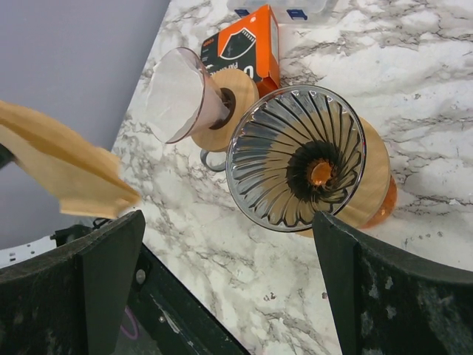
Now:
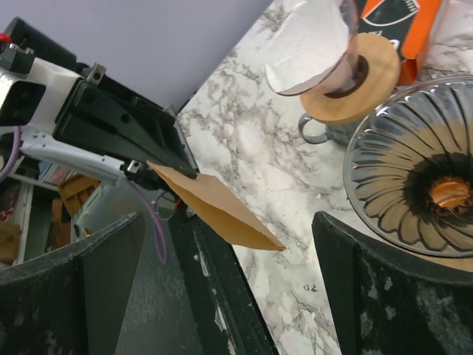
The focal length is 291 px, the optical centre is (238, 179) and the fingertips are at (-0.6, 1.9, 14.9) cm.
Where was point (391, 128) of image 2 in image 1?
[253, 142]
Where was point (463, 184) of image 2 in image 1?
[325, 162]
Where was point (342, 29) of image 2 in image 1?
[196, 76]
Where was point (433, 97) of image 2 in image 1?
[269, 111]
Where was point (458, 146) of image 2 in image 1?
[306, 137]
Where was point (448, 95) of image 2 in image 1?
[279, 105]
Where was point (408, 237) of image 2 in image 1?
[291, 221]
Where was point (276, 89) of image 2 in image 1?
[164, 140]
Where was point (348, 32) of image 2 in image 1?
[199, 76]
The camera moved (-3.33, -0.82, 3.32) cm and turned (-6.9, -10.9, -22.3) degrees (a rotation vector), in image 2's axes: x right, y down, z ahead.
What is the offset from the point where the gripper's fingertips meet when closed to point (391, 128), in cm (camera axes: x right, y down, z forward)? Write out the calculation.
Same point in image 1: (253, 142)
Lens distortion: small
Without the rotation = (253, 142) rotated by (6.9, 10.9, 22.3) degrees = (330, 125)
Parallax in x = 330 − 391 = -61 px
Pixels from centre = 330 − 238 = 92 px
Depth = (focal length × move right − pixels from centre × move ahead) ÷ parallax = (291 × (-3.33) − 92 × 3.32) ÷ (-61) = (-969.03 − 305.44) ÷ (-61) = -1274.47 ÷ (-61) = 20.9 cm
Right of the camera = (x − centre x) × depth ÷ focal length = (391 − 238) × 20.9 ÷ 291 = 11.0 cm
Down from the camera = (y − centre y) × depth ÷ focal length = (128 − 179) × 20.9 ÷ 291 = -3.7 cm
Offset = (right, down, depth) − fingertips = (11.0, -3.7, 20.9) − (-0.6, 1.9, 14.9) = (11.6, -5.6, 6.0) cm
Is that point where the fingertips would close? no
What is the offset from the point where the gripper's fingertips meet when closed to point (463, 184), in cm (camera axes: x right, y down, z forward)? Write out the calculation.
Same point in image 1: (325, 162)
Lens distortion: small
Without the rotation = (325, 162) rotated by (6.9, 10.9, 22.3) degrees = (396, 173)
Parallax in x = 396 − 463 = -67 px
Pixels from centre = 396 − 238 = 158 px
Depth = (focal length × move right − pixels from centre × move ahead) ÷ parallax = (291 × (-3.33) − 158 × 3.32) ÷ (-67) = (-969.03 − 524.56) ÷ (-67) = -1493.59 ÷ (-67) = 22.3 cm
Right of the camera ≈ 17.5 cm
Down from the camera ≈ 0.4 cm
Offset = (right, down, depth) − fingertips = (17.5, 0.4, 22.3) − (-0.6, 1.9, 14.9) = (18.1, -1.5, 7.4) cm
Is that point where the fingertips would close? no
